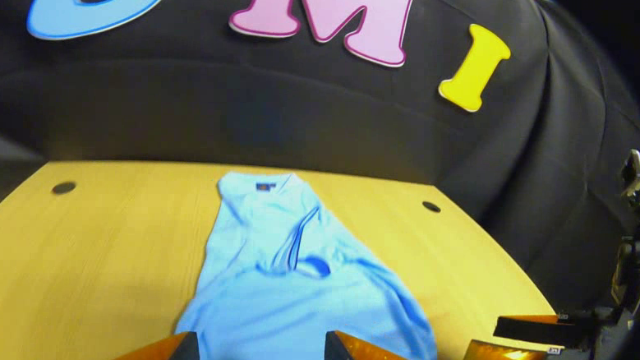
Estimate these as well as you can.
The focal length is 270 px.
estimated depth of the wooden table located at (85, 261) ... 21.4 cm
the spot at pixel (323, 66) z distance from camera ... 45.7 cm
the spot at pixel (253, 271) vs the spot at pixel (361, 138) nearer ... The spot at pixel (253, 271)
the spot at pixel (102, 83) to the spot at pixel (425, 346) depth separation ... 10.1 cm
